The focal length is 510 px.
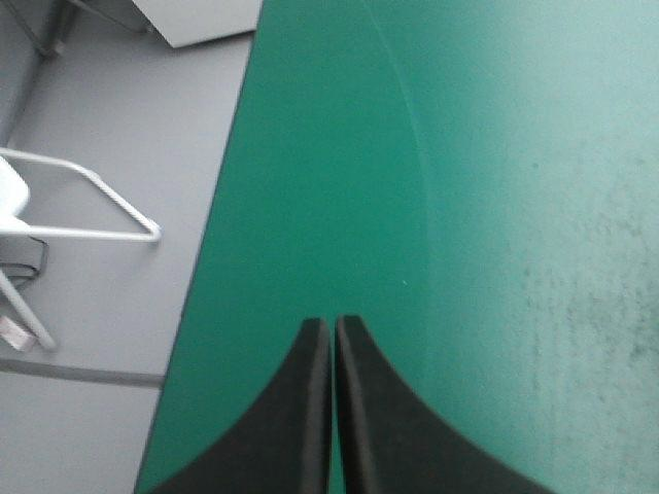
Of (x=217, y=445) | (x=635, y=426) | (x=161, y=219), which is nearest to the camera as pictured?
(x=217, y=445)

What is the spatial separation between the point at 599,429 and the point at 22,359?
1699 millimetres

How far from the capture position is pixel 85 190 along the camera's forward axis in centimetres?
178.4

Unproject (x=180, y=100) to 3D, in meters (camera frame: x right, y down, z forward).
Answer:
(-0.508, -0.425, 1.790)

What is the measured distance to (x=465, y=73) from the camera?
416 millimetres

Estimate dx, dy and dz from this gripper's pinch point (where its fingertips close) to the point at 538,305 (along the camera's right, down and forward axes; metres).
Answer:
(0.137, 0.023, 0.215)

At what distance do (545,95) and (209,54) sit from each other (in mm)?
1636

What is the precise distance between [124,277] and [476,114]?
1415mm

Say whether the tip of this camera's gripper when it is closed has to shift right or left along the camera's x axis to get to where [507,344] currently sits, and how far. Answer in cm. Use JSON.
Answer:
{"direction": "right", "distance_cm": 11.6}

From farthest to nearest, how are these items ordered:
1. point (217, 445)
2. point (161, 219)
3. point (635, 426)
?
point (161, 219) > point (635, 426) > point (217, 445)

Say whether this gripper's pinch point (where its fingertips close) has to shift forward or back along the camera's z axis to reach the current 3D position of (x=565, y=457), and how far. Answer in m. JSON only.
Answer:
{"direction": "forward", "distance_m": 0.180}

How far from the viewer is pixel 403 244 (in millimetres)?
378

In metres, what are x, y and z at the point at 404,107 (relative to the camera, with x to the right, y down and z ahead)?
(0.065, -0.095, 0.423)

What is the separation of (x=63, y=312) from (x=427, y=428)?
1.74 metres

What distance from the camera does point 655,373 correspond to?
11.89 inches

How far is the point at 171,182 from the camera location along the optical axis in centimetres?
167.2

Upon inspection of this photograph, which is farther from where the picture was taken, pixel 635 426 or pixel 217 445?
pixel 635 426

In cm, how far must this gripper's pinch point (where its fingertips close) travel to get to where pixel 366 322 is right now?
24.9

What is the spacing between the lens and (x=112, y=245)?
1637 mm

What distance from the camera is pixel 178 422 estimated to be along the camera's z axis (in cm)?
38.0

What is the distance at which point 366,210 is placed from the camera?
15.67 inches

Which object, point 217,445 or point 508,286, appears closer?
point 217,445

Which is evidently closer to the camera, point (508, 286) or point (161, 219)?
point (508, 286)

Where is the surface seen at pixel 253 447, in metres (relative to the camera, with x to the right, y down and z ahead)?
(-0.010, 0.030, 0.069)

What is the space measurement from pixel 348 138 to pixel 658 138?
0.22 metres

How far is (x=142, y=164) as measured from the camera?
1.74 m

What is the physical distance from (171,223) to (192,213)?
75 mm
